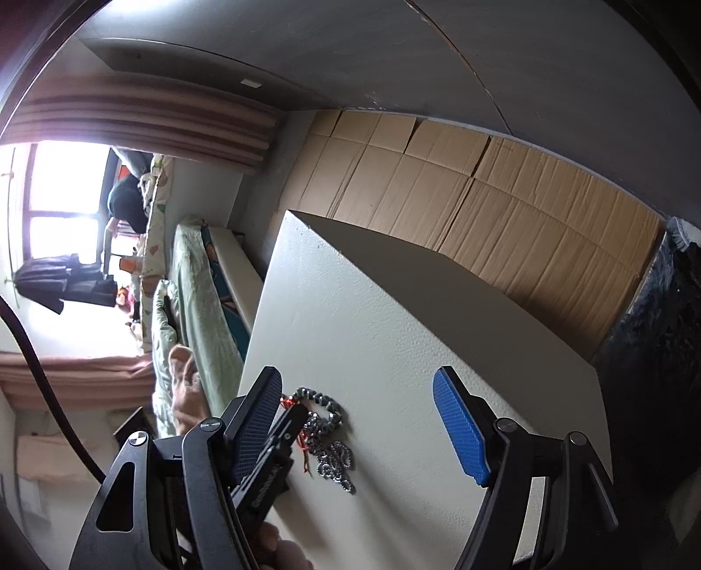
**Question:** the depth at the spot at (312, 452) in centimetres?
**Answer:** 23.5 cm

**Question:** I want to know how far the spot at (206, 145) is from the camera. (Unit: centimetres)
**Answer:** 109.2 cm

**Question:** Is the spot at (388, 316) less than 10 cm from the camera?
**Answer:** no

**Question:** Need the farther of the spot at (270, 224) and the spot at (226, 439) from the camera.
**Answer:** the spot at (270, 224)

